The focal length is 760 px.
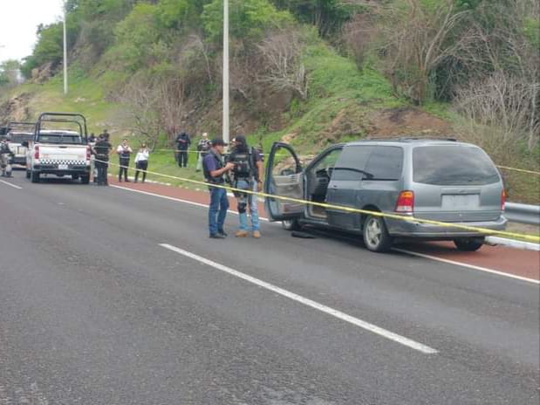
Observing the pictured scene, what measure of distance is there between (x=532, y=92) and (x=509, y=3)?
4.86 metres

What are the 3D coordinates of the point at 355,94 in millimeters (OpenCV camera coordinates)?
(3270, -4121, 29125)

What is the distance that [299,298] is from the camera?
848 centimetres

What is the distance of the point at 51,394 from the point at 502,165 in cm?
1608

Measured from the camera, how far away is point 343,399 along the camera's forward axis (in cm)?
535

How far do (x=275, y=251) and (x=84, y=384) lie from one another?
21.1 feet

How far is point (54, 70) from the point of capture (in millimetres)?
76188

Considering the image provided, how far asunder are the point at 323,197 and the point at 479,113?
29.5ft

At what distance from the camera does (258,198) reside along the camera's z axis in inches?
830

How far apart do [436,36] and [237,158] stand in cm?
1476

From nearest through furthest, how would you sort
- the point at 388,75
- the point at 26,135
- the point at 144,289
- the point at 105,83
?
1. the point at 144,289
2. the point at 388,75
3. the point at 26,135
4. the point at 105,83

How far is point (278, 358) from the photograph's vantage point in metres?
6.25

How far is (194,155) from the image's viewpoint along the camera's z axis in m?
33.9

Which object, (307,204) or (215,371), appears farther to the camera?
(307,204)

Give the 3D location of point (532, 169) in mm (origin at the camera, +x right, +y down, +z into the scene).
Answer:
(6946, -865, 20141)

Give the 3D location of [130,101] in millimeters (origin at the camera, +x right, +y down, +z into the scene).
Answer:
(-7407, -5347, 40406)

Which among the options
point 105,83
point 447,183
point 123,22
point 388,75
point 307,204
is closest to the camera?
point 447,183

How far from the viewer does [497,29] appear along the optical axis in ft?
80.7

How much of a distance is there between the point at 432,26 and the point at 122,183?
1200 centimetres

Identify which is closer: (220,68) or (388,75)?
(388,75)

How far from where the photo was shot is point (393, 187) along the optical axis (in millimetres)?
11445

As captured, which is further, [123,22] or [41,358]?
[123,22]

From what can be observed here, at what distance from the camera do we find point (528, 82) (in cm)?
2175
